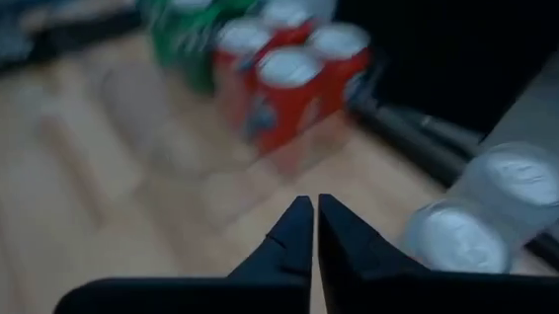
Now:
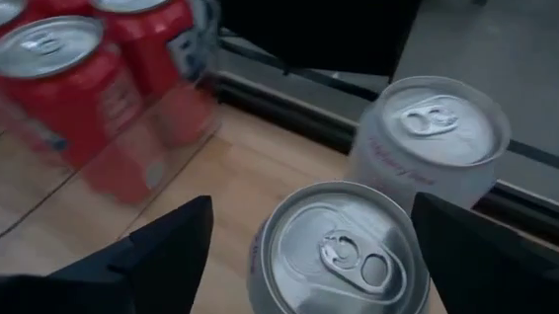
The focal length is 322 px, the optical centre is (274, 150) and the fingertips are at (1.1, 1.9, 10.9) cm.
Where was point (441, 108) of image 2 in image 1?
[530, 167]
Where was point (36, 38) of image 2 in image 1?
[281, 61]
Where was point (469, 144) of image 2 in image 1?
[543, 192]
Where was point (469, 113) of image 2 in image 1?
[549, 175]
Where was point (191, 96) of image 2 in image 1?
[343, 116]
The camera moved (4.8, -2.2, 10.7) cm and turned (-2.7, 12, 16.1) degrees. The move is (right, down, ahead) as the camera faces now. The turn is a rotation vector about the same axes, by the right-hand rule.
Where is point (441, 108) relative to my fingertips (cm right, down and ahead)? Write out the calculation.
In image 1: (530, 167)
Lens distortion: small, but the parallax is too slight for a reliable depth
Estimated depth ≈ 13.2 cm
Right of the camera = (x − centre x) × depth ÷ focal length = (441 − 274) × 13.2 ÷ 322 = 6.8 cm
Down from the camera = (y − centre y) × depth ÷ focal length = (108 − 150) × 13.2 ÷ 322 = -1.7 cm
Offset = (right, down, depth) − fingertips = (6.8, -1.7, 13.2) − (1.1, 1.9, 10.9) = (5.7, -3.6, 2.3) cm
Between the fingers? no
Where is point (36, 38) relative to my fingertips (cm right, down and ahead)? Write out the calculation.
In image 1: (281, 61)
Lens distortion: small
With the camera's turn undone = (281, 61) rotated by (2.7, -12, -16.1) degrees = (185, 53)
Disparity in x = 185 − 36 = 149 px
Pixels from centre = 185 − 274 = -89 px
Depth = (focal length × move right − pixels from centre × move ahead) ÷ disparity = (322 × 4.8 − (-89) × 10.7) ÷ 149 = (1545.6 − (-952.3)) ÷ 149 = 2497.9 ÷ 149 = 16.8 cm
Right of the camera ≈ -12.6 cm
Down from the camera ≈ -6.0 cm
Offset = (right, down, depth) − fingertips = (-12.6, -6.0, 16.8) − (1.1, 1.9, 10.9) = (-13.7, -7.9, 5.9) cm
Between the fingers? no
